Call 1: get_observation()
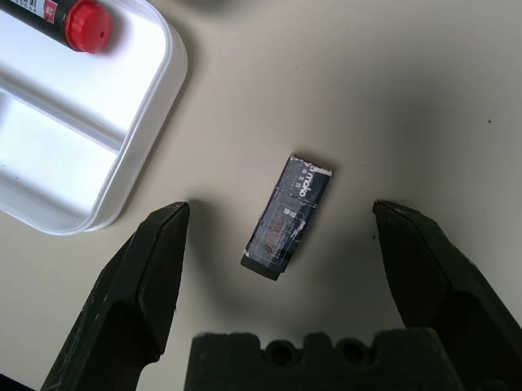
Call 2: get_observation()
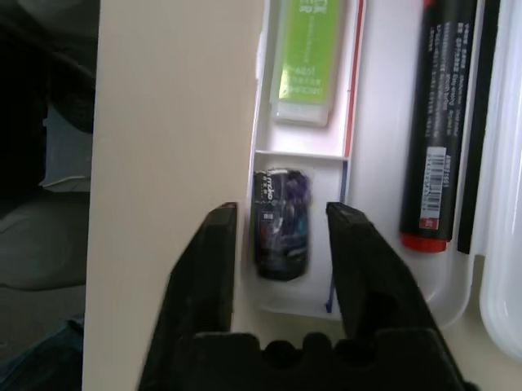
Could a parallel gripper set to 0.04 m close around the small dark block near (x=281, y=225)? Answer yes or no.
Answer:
yes
